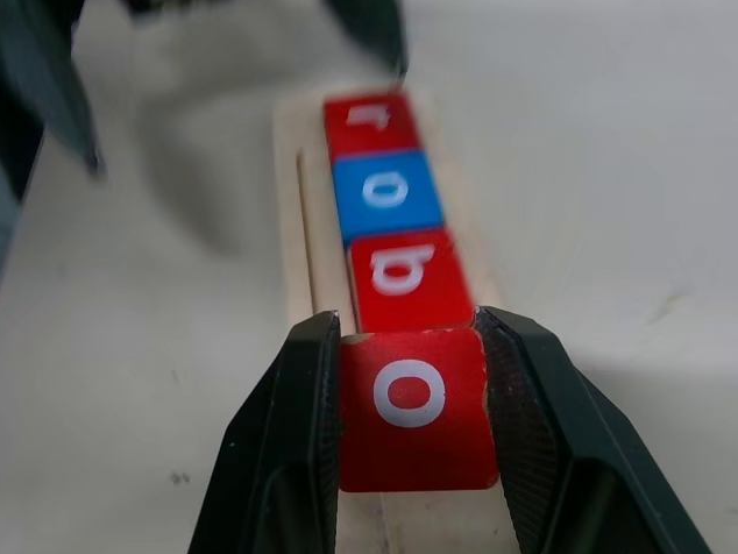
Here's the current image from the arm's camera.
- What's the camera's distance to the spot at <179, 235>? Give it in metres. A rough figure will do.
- 0.15 metres
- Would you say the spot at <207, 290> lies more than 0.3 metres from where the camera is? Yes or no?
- no
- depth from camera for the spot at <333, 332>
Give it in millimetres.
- 90 millimetres
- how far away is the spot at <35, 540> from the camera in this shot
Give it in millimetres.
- 106 millimetres
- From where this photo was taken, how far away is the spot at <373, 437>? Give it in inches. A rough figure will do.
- 3 inches
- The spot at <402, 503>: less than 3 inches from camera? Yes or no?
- no
